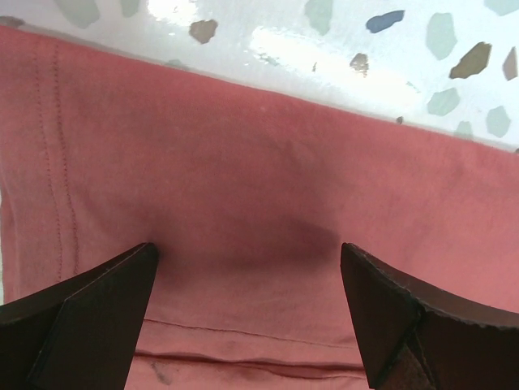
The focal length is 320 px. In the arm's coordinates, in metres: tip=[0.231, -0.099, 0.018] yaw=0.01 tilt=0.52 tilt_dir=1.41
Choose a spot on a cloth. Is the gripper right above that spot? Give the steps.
Cloth: at (249, 183)
Going straight down, the gripper lands at: (246, 245)
Error right in the picture ≈ 0.001 m
Error up in the picture ≈ 0.031 m
Picture right, in the arm's axes = (cos(yaw), sin(yaw)) = (cos(0.01), sin(0.01)) = (1.000, 0.010)
Picture up, in the arm's axes = (-sin(yaw), cos(yaw)) = (-0.010, 1.000)
Move = error right × picture right + error up × picture up = 0.001 × (1.000, 0.010) + 0.031 × (-0.010, 1.000) = (0.001, 0.031) m
Goal = tip + move = (0.231, -0.099) + (0.001, 0.031) = (0.232, -0.068) m
Length of the move = √(0.001² + 0.031²) = 0.031 m
Lined up (within 0.02 m)? 0.031 ≥ 0.02, so no
